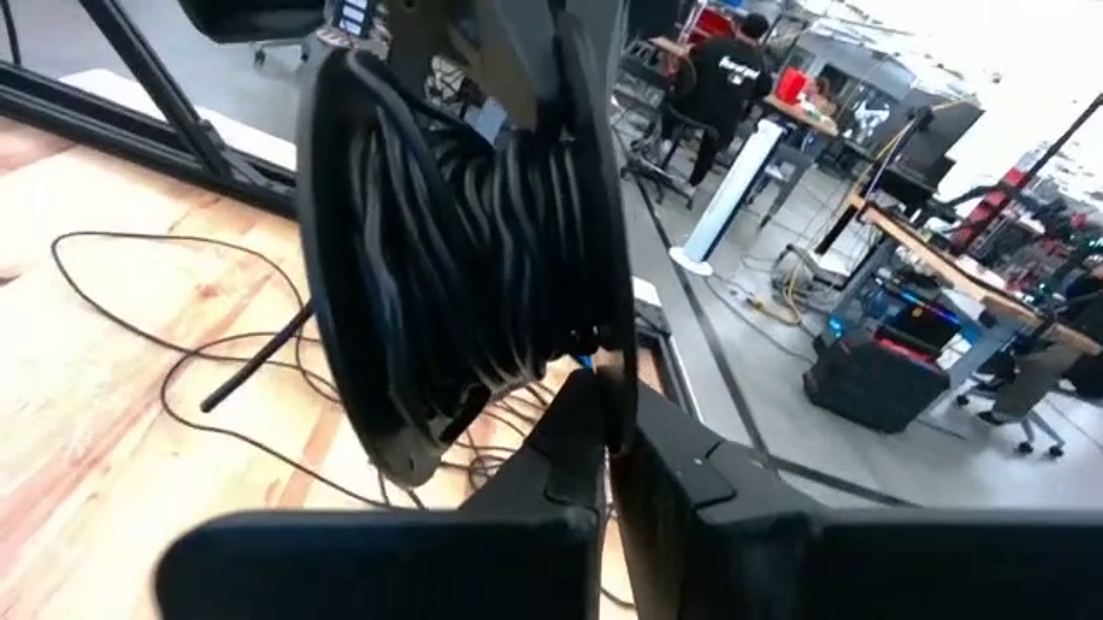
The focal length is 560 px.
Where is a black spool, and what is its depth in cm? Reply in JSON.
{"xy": [416, 395], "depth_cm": 9.6}
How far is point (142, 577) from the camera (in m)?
0.267
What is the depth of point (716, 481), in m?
0.063
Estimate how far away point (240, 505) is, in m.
0.316
